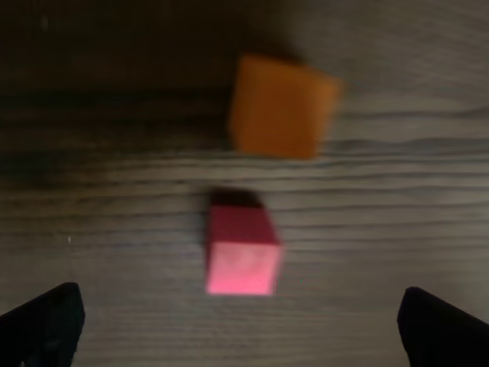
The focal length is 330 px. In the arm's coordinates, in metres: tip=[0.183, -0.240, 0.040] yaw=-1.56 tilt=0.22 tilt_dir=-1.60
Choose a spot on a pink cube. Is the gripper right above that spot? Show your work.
Pink cube: at (242, 255)
Where the gripper would land: (224, 246)
Gap right in the picture ~ 0.006 m
Gap up in the picture ~ -0.004 m
Picture right, in the arm's axes = (cos(yaw), sin(yaw)) = (cos(-1.56), sin(-1.56)) = (0.011, -1.000)
Picture up, in the arm's axes = (-sin(yaw), cos(yaw)) = (1.000, 0.011)
Move = gap right * picture right + gap up * picture up = 0.006 * (0.011, -1.000) + (-0.004) * (1.000, 0.011) = (-0.004, -0.006) m
Target = tip + move = (0.183, -0.240) + (-0.004, -0.006) = (0.179, -0.246) m
Distance to move = sqrt((-0.004)**2 + (-0.006)**2) = 0.007 m
Lined up (within 0.02 m)? 0.007 < 0.02, so yes
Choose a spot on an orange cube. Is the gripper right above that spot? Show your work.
Orange cube: at (282, 106)
Where the gripper would land: (224, 246)
Gap right in the picture ~ 0.020 m
Gap up in the picture ~ 0.052 m
Picture right, in the arm's axes = (cos(yaw), sin(yaw)) = (cos(-1.56), sin(-1.56)) = (0.011, -1.000)
Picture up, in the arm's axes = (-sin(yaw), cos(yaw)) = (1.000, 0.011)
Move = gap right * picture right + gap up * picture up = 0.020 * (0.011, -1.000) + 0.052 * (1.000, 0.011) = (0.052, -0.019) m
Target = tip + move = (0.183, -0.240) + (0.052, -0.019) = (0.235, -0.259) m
Distance to move = sqrt(0.052**2 + (-0.019)**2) = 0.055 m
Lined up (within 0.02 m)? 0.055 >= 0.02, so no
